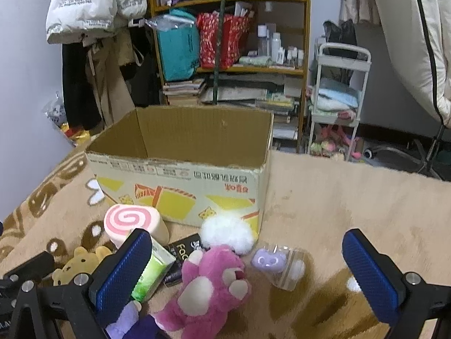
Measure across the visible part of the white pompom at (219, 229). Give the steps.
Real span ≈ 6.2 cm
Edges: (201, 226), (254, 236)
Span in the image = √((254 − 201)² + (236 − 226)²) = 54 px
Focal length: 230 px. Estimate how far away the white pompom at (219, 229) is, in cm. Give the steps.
Distance = focal length × real span / span in the image = 230 × 6.2 / 54 = 26.4 cm
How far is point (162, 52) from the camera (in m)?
0.870
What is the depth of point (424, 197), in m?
0.320
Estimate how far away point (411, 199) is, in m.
0.320
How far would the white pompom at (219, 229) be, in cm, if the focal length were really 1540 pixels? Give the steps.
Distance = focal length × real span / span in the image = 1540 × 6.2 / 54 = 176.8 cm
